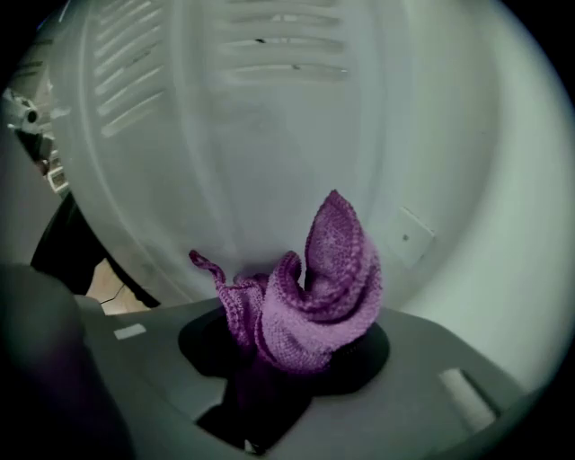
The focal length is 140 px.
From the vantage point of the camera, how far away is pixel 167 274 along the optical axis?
16.4cm

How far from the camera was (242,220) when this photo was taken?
0.537ft

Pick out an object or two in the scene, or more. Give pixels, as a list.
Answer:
- purple cloth (310, 288)

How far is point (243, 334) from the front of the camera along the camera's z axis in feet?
0.209
